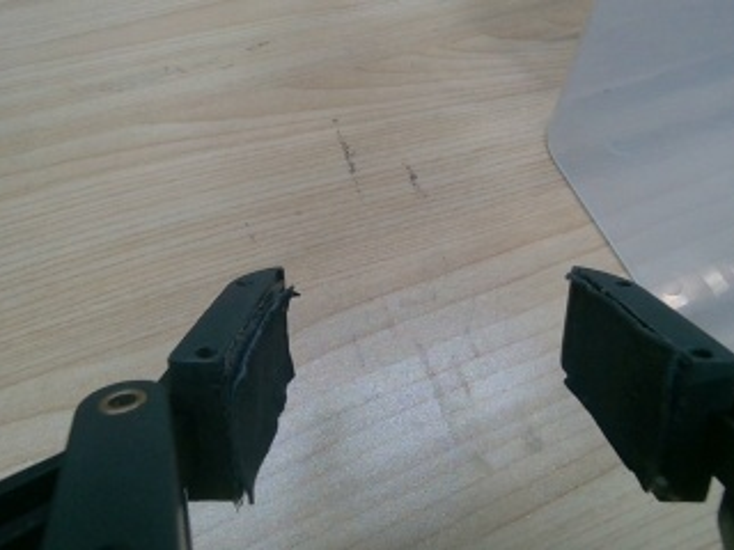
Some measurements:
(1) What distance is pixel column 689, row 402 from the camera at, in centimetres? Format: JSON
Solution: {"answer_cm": 6.8}
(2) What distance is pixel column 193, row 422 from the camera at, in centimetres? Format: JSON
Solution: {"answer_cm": 7.1}
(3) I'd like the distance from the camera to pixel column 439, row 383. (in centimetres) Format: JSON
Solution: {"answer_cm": 15.3}
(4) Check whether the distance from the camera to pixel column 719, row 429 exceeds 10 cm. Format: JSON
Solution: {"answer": false}
